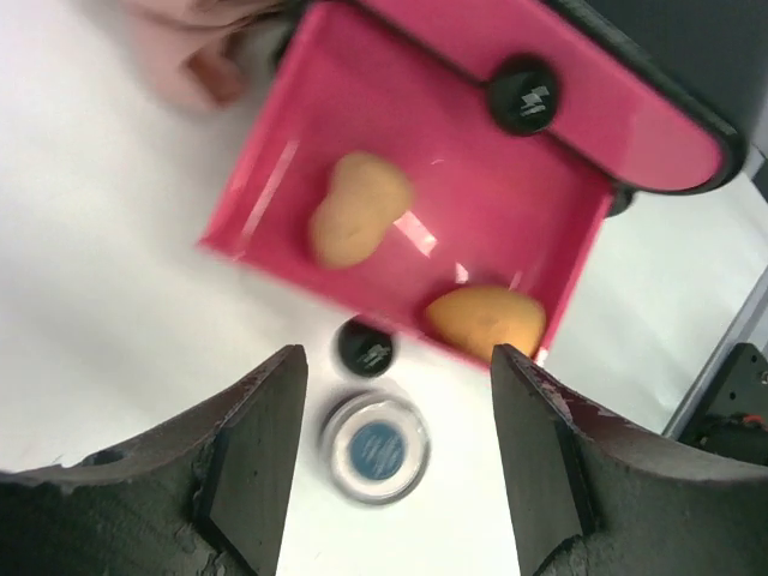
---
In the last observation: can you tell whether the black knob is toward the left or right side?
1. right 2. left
1
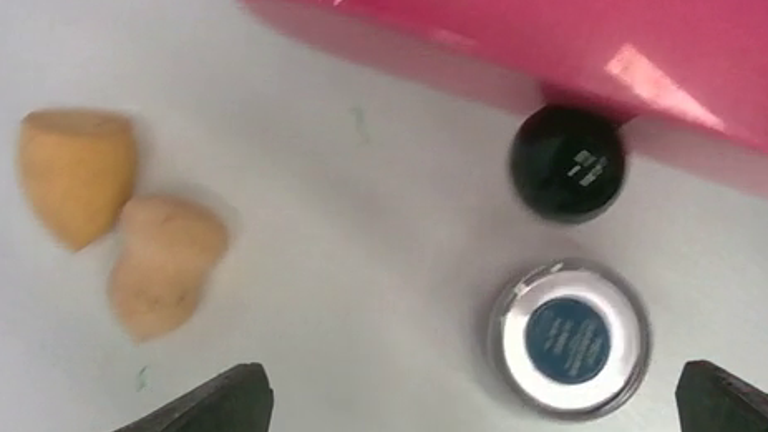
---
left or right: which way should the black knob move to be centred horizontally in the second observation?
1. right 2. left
2
